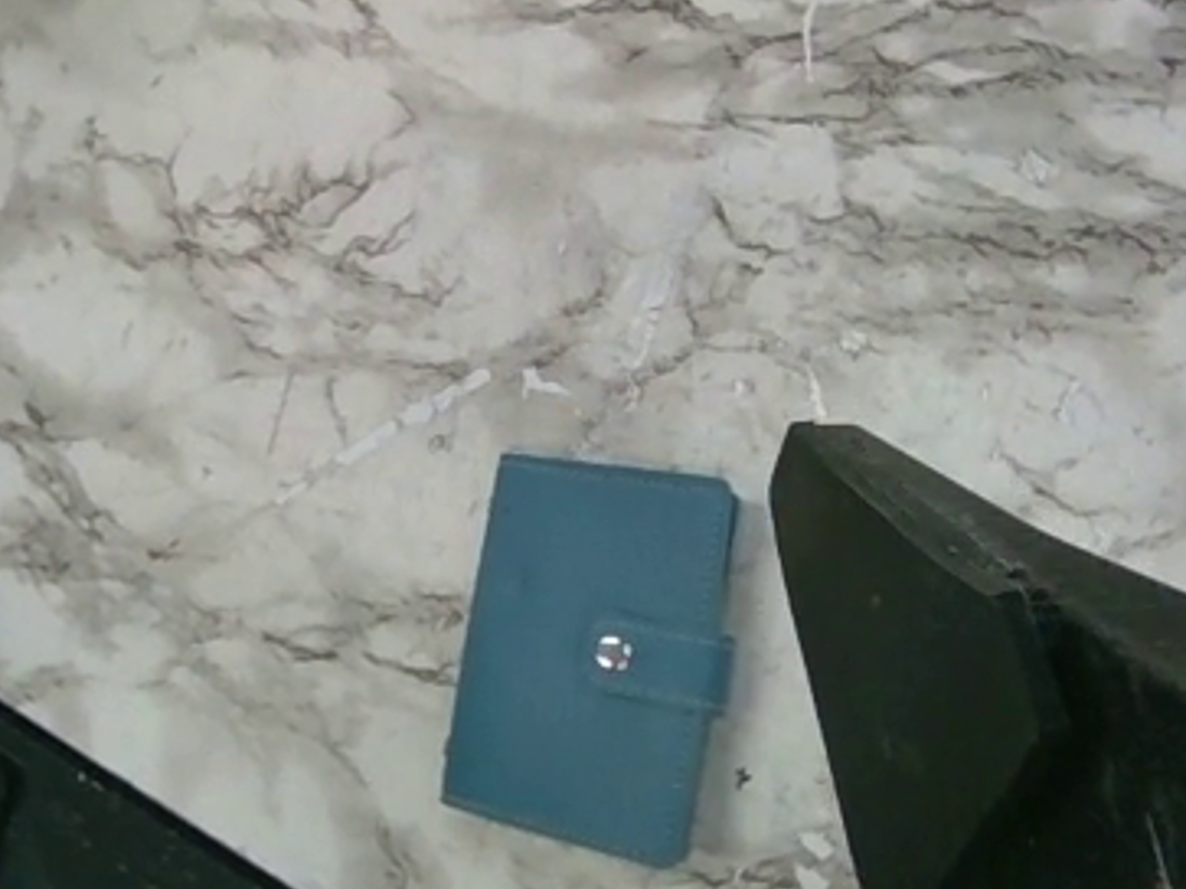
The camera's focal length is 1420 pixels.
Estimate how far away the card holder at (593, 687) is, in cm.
38.5
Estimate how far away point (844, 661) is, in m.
0.129
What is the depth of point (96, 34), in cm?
59.4
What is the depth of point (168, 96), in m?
0.562
